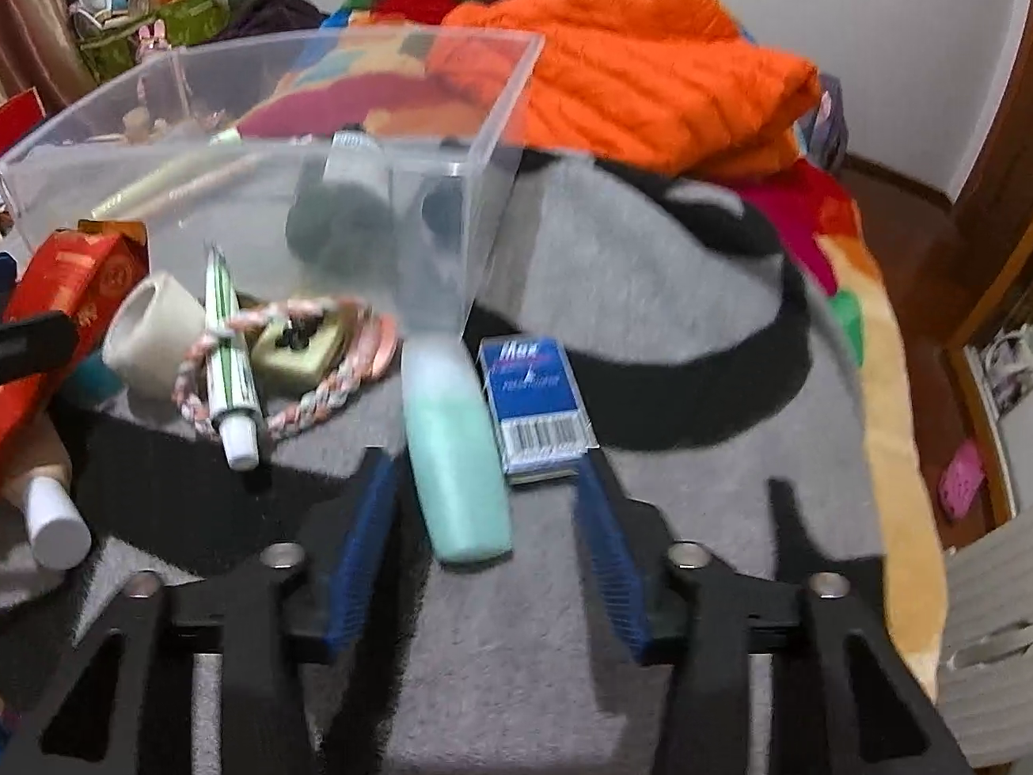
* **lens-to-grey blanket @ 689,323 distance:** 18 centimetres
* **the mint bottle @ 455,458 depth value:** 13 centimetres
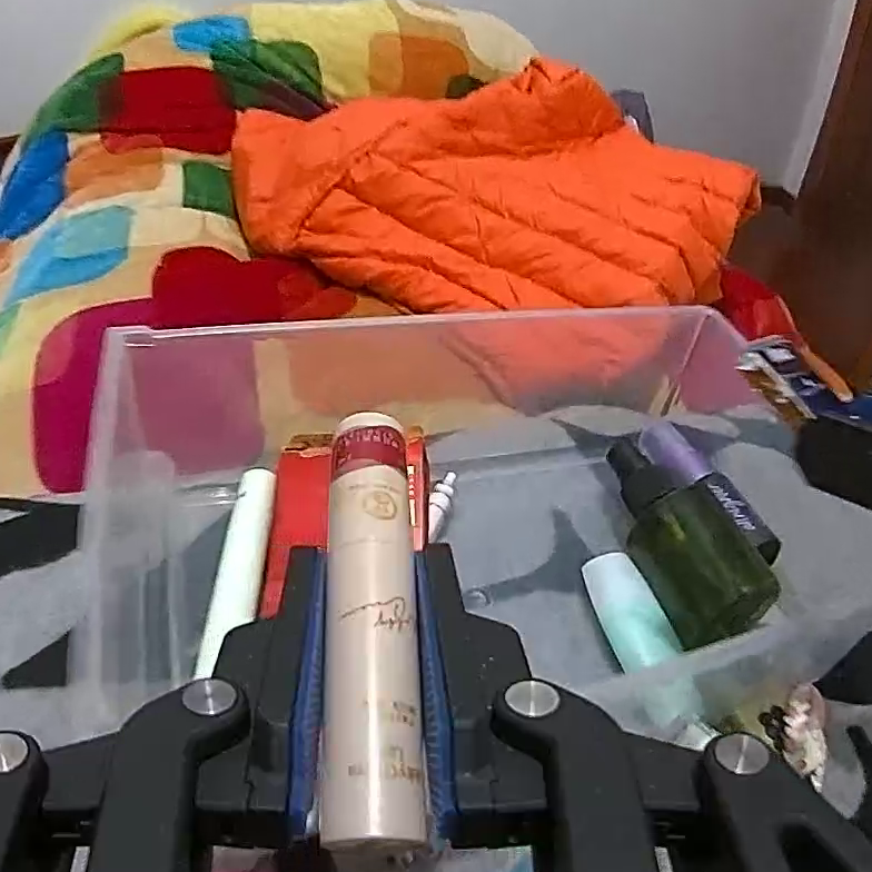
* **lens-to-cream tube @ 372,634 distance:** 10 centimetres
